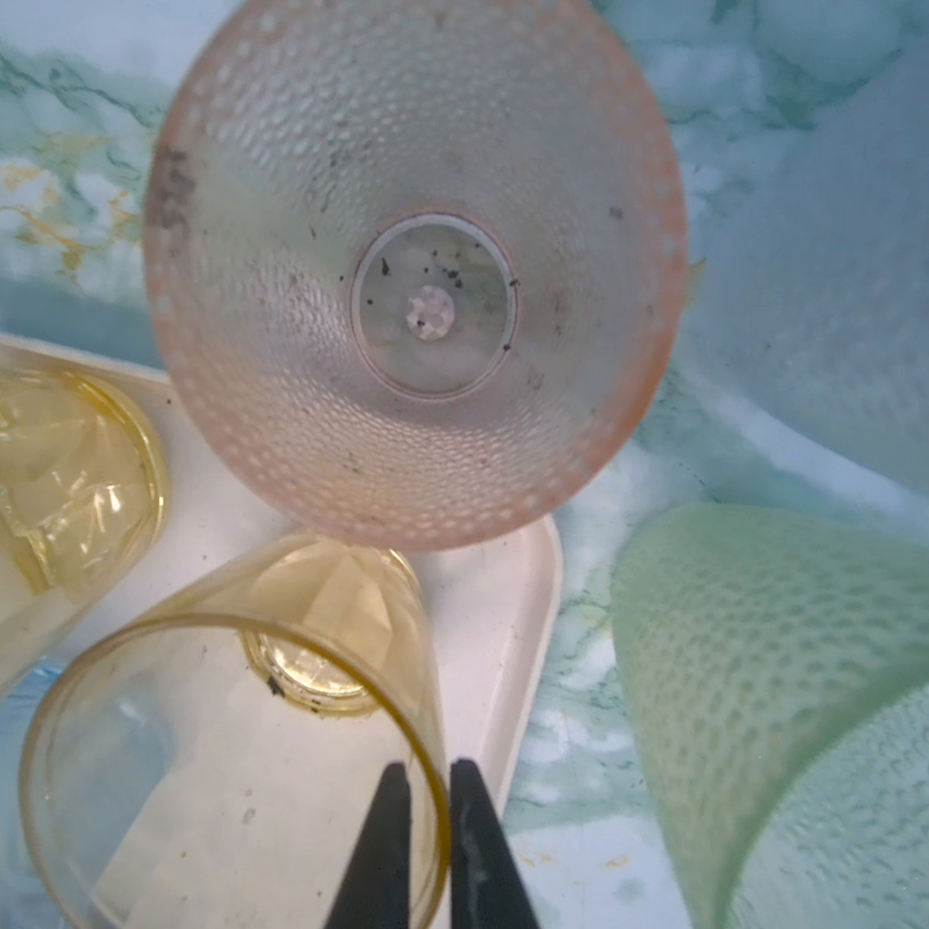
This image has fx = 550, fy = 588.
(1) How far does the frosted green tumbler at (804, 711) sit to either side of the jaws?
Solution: Right by 4.8 cm.
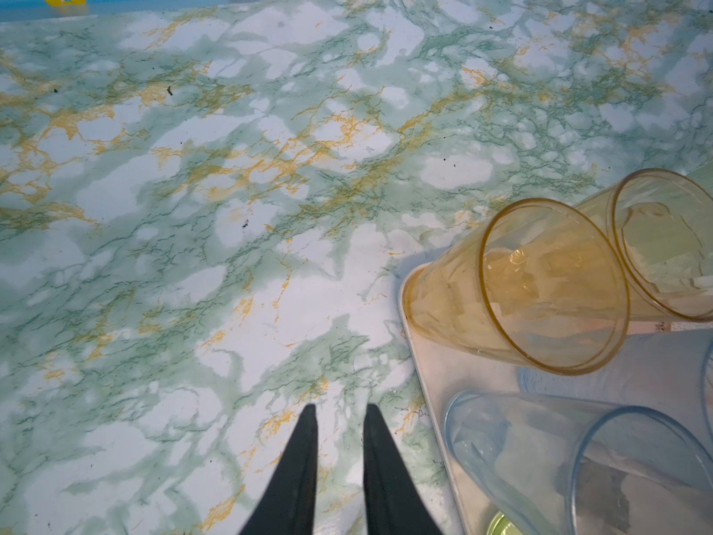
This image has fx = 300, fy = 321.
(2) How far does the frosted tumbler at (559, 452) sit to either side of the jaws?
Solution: Right by 10.2 cm.
